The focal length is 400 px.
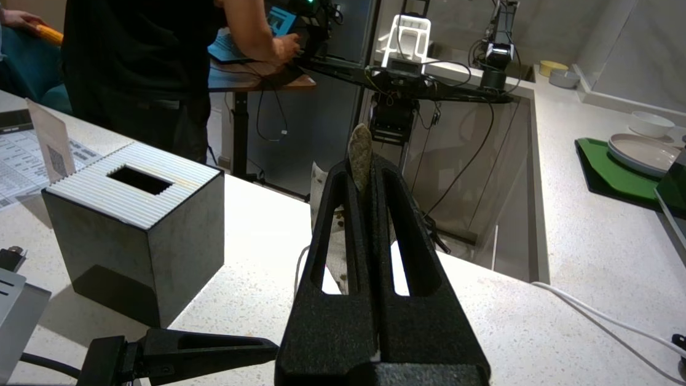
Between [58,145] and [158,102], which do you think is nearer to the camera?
[58,145]

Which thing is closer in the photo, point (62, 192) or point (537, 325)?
point (62, 192)

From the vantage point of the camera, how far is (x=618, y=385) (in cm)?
47.9

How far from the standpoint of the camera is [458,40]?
185.3cm

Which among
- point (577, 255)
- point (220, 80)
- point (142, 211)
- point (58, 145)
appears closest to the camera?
point (142, 211)

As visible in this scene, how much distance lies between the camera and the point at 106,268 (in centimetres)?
42.5

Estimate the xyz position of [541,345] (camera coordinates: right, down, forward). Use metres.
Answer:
(0.254, 0.195, 0.516)

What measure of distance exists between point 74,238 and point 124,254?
0.227 feet

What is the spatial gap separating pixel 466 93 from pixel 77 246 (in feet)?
3.98

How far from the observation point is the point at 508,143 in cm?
150.5

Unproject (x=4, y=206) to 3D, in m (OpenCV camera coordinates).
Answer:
(-0.509, 0.020, 0.575)

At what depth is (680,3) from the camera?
1.25 metres

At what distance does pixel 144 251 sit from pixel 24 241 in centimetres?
28.1

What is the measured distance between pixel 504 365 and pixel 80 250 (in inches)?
19.97

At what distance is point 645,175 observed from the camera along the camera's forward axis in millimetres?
930

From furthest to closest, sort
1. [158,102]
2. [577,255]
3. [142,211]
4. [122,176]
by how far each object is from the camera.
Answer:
[158,102] → [577,255] → [122,176] → [142,211]

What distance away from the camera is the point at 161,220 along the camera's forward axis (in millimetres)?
389

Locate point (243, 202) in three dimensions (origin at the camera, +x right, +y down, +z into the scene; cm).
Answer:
(-17.2, 1.7, 67.2)

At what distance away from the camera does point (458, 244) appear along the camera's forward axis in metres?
1.77

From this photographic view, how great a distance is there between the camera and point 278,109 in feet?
5.82

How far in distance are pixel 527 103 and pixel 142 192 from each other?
1.38 meters

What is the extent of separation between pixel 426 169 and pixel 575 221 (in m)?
0.94

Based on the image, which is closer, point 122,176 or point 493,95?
point 122,176
